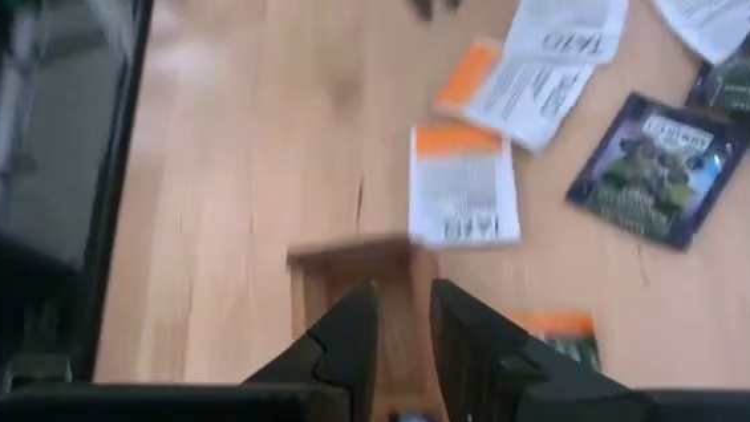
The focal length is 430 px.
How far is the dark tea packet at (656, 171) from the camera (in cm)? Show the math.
Actual size: about 7.5 cm
Endpoints: (623, 227), (692, 112)
Apparent size = sqrt((692 - 623)^2 + (227 - 112)^2) = 134 px
Depth = focal length * actual size / apparent size = 430 * 7.5 / 134 = 24.1 cm
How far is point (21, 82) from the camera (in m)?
0.480
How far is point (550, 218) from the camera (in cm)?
25.3
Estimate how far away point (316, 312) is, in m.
0.249
